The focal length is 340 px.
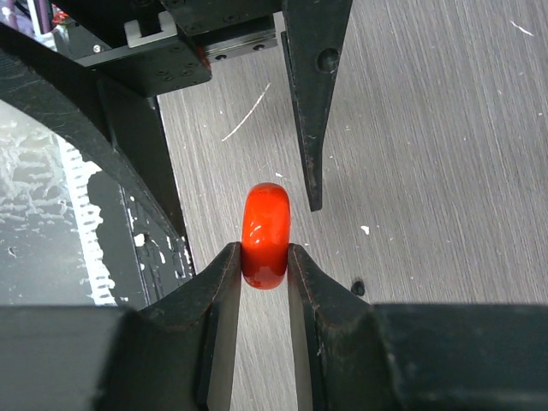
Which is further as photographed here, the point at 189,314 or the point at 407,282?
the point at 407,282

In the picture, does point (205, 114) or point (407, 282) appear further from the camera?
point (205, 114)

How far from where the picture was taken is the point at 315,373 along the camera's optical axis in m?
0.062

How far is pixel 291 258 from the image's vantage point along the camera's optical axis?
0.123 m

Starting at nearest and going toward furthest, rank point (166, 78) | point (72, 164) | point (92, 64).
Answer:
point (92, 64), point (166, 78), point (72, 164)

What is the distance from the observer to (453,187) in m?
0.331

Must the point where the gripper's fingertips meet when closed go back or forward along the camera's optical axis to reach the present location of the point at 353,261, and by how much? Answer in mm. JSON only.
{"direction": "forward", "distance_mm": 200}

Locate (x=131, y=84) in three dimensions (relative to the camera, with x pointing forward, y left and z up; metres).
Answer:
(0.156, 0.064, 0.058)

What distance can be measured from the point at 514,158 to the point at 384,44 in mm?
169

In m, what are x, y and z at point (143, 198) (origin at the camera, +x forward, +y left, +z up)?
(0.155, 0.058, 0.005)

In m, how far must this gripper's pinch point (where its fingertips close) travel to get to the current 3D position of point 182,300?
0.070

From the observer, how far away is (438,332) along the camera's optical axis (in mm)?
32

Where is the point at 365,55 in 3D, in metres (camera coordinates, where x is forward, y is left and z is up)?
(0.338, -0.097, 0.156)

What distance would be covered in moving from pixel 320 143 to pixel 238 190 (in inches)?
9.06

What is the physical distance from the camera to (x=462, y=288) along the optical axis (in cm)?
33.4

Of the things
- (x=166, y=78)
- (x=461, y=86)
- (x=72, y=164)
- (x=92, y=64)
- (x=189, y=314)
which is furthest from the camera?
(x=72, y=164)

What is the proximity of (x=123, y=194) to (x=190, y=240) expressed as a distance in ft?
0.308

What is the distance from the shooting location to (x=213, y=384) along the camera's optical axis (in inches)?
2.97

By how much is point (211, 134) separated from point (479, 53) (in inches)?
10.97

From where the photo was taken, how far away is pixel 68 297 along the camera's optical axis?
1.311 feet

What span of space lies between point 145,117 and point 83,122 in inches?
1.92

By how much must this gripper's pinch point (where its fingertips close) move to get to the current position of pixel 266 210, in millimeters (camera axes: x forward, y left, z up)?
(-11, -1, 17)

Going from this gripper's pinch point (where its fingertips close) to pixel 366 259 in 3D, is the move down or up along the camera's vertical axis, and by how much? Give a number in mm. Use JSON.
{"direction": "down", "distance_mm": 33}

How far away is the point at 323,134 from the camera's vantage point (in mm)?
138

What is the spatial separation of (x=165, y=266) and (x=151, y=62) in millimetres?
279

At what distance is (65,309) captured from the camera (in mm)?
34

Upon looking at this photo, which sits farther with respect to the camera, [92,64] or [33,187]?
[33,187]
